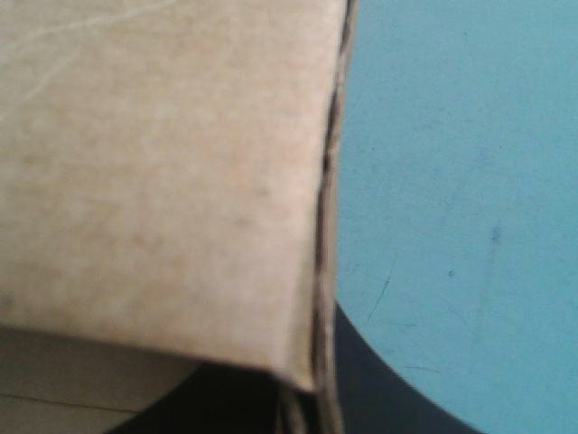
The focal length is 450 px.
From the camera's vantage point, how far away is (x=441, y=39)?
0.32m

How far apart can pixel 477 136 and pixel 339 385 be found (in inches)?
10.05

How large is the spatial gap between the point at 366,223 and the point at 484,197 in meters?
0.08

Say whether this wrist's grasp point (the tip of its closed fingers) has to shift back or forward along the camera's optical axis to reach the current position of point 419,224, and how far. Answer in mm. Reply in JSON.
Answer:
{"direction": "forward", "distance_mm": 145}

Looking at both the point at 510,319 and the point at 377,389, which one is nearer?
the point at 377,389

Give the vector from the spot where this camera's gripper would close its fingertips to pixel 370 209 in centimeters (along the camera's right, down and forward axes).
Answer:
(4.8, -2.4, 14.6)

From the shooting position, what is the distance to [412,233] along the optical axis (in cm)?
26.5

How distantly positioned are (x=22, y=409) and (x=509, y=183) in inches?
10.83

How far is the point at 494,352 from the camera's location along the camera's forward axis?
0.25 m

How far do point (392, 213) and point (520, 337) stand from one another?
97 mm

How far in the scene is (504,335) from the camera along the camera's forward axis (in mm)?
249

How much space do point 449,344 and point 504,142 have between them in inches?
5.32

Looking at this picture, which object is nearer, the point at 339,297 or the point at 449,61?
the point at 339,297

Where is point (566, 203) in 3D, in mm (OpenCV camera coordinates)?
(173, 5, 280)

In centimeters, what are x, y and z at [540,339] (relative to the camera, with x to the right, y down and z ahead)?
(14.0, 8.0, 25.0)

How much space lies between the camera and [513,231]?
10.67 inches

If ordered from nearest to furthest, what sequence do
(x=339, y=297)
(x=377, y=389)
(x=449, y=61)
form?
(x=377, y=389) < (x=339, y=297) < (x=449, y=61)

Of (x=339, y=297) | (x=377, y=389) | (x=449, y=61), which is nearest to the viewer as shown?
(x=377, y=389)

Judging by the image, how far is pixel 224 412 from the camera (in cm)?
6.4

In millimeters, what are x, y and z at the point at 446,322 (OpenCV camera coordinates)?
(88, 70, 249)

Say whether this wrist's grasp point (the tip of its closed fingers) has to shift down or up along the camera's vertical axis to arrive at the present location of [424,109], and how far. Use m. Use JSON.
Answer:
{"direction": "up", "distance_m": 0.089}

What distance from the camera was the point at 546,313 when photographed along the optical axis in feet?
0.84

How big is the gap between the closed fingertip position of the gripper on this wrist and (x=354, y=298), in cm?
13.5

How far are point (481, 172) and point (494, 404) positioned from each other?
0.13m

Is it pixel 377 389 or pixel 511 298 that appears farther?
pixel 511 298

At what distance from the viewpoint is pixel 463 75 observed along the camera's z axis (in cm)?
30.6

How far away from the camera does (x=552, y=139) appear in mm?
295
